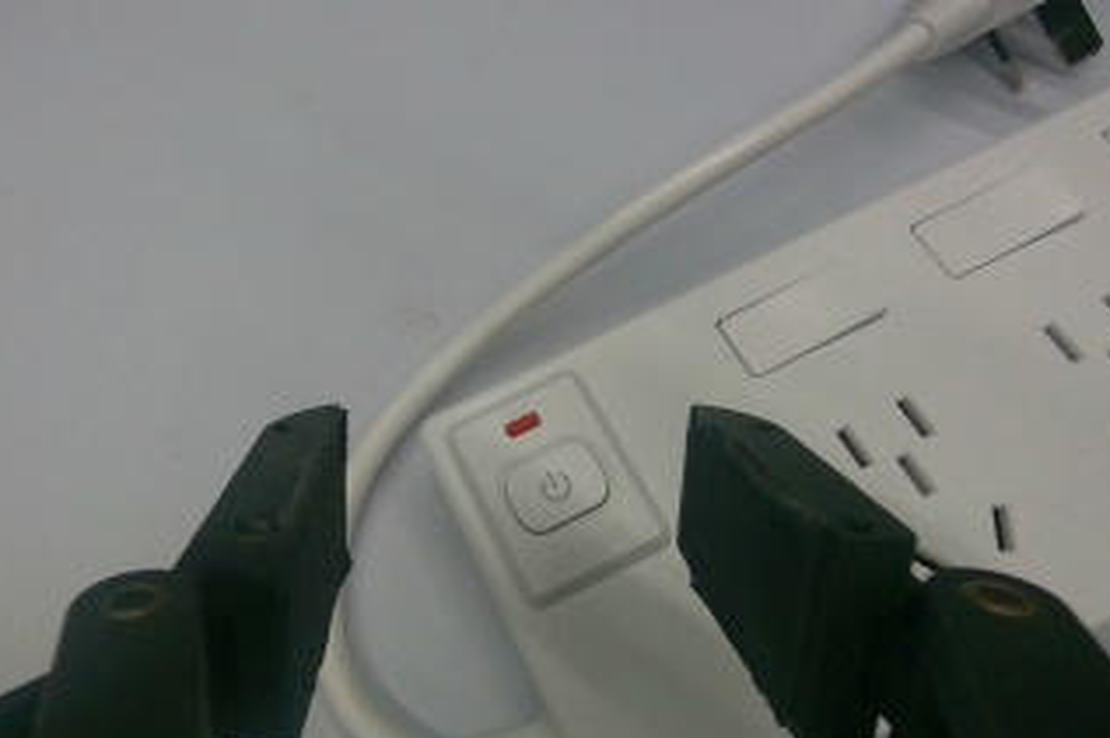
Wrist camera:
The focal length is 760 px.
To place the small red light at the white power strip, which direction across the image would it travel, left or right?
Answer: right
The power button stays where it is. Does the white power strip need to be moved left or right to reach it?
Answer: left
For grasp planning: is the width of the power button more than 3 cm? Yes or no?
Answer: no
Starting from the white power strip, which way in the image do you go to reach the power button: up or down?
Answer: down
